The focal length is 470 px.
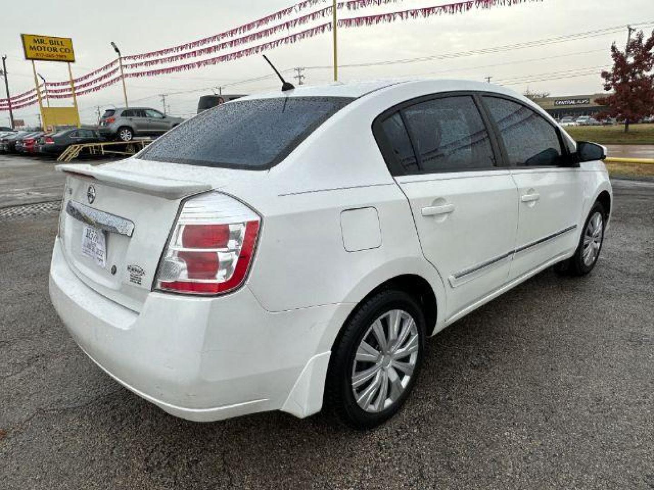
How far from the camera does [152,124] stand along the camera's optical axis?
2316 centimetres

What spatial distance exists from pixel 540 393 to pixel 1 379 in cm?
304

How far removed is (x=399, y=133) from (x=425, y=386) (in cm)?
138

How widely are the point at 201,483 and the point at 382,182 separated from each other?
1479 mm

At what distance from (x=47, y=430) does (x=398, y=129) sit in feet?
7.36

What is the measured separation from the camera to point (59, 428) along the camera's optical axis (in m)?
2.27

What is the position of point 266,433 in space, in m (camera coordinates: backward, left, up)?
(-2.21, 0.29, -0.90)

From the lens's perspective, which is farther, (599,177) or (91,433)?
(599,177)

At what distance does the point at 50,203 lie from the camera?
909 centimetres

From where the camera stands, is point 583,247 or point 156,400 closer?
point 156,400

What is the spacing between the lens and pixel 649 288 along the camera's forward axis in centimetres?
392

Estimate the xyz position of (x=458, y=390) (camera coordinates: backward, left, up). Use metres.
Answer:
(-2.52, -0.71, -0.79)

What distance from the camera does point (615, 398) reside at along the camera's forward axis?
2410 millimetres

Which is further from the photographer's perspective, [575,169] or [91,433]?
[575,169]

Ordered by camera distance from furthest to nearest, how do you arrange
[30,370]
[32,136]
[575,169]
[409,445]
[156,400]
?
1. [32,136]
2. [575,169]
3. [30,370]
4. [409,445]
5. [156,400]

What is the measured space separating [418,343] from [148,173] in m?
1.52

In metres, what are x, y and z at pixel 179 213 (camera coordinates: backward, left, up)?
(-1.66, 0.53, 0.11)

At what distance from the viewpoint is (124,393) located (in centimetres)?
253

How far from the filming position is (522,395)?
2.46 metres

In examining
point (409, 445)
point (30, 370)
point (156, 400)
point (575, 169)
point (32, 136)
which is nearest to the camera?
point (156, 400)

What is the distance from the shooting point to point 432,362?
2830 millimetres

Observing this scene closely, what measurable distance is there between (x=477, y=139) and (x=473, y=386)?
55.3 inches

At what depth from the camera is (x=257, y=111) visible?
2529mm
